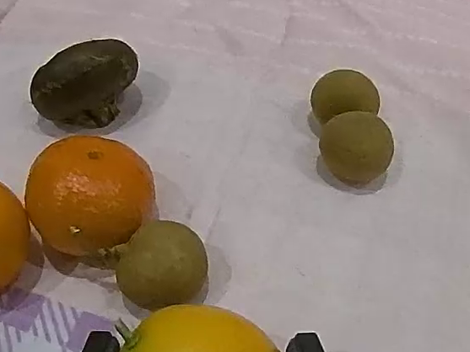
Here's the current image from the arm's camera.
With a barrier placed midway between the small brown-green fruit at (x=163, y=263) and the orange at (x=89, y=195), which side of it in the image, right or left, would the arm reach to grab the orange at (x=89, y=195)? left
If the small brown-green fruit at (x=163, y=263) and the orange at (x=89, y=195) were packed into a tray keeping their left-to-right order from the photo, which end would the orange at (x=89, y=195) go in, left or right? left
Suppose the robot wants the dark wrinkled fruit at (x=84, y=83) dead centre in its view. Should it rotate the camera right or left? left
